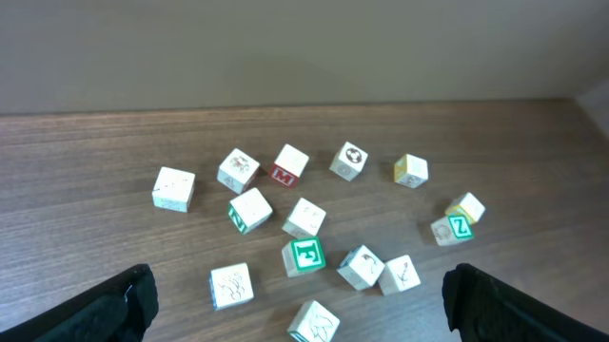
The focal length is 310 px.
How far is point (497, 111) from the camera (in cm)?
57.9
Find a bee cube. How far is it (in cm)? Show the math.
Position in the image: (174, 185)
Edge pixels: (168, 209), (177, 170)
Size in the image = sqrt((177 - 168)**2 + (209 - 170)**2) = 40 px
Physical size ~ 3.9 cm
Distance = focal length * physical size / size in the image = 310 * 3.9 / 40 = 30.2 cm
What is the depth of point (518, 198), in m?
0.479
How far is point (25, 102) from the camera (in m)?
0.288
